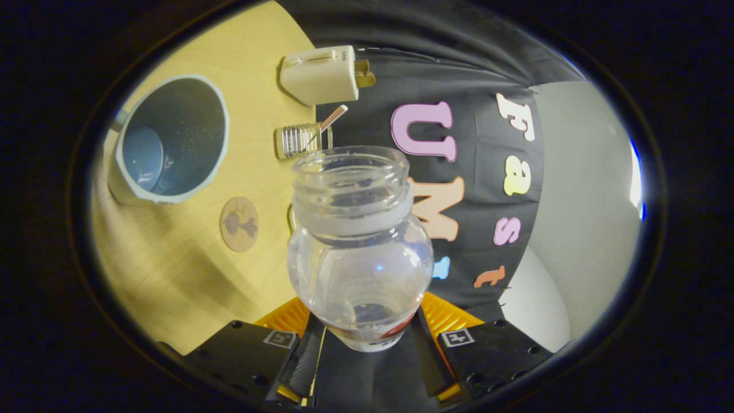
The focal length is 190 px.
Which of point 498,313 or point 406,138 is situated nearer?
point 406,138

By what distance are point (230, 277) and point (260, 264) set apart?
0.275 ft

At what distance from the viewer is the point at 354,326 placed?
0.239 ft

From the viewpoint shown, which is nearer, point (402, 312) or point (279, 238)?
point (402, 312)

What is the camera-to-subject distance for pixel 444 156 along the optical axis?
807 millimetres

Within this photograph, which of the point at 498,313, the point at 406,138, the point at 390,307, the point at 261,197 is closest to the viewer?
the point at 390,307

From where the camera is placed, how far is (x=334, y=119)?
0.902ft

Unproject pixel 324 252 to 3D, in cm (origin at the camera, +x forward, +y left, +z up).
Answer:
(7.0, 1.8, -1.7)

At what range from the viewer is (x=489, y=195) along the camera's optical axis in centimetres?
87.0

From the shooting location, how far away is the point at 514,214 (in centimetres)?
91.3

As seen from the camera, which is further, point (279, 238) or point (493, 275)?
point (493, 275)

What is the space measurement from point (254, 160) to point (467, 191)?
2.968 ft

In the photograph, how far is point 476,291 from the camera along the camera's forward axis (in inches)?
41.23

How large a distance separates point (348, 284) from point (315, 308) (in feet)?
0.080

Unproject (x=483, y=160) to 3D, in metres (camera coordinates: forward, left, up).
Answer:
(0.817, -0.580, 0.316)

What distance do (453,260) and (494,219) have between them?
36.1 centimetres

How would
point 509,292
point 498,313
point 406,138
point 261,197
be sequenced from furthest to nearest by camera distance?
point 509,292 → point 498,313 → point 406,138 → point 261,197

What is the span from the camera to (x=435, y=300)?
111 mm

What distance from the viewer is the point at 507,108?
72.0 cm

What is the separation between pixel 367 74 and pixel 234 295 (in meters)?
0.568

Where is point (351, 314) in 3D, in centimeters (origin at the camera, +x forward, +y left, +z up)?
(7.1, 0.9, -5.0)

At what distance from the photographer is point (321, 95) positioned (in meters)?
0.368

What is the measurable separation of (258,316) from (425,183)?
83.5 cm
